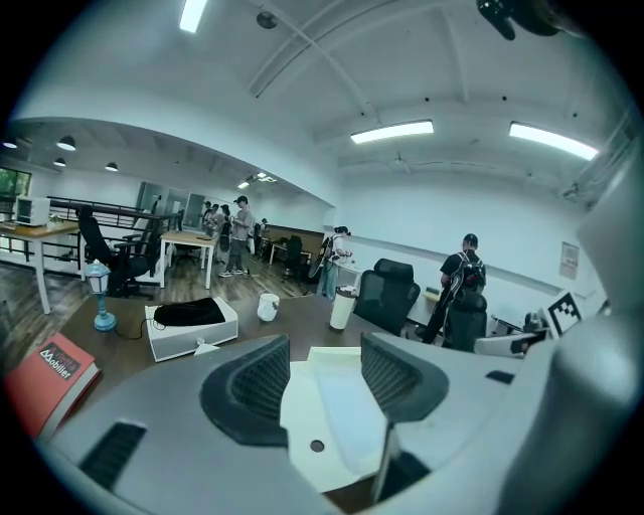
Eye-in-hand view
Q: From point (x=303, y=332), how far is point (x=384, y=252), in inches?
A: 109.2 in
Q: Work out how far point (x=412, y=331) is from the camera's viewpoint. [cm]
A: 222.4 cm
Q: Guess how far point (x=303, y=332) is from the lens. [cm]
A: 54.1 cm
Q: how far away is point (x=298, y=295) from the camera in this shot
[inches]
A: 111.4 in
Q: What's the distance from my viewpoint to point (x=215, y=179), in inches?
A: 166.5 in
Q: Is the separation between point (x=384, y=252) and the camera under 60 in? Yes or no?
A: no
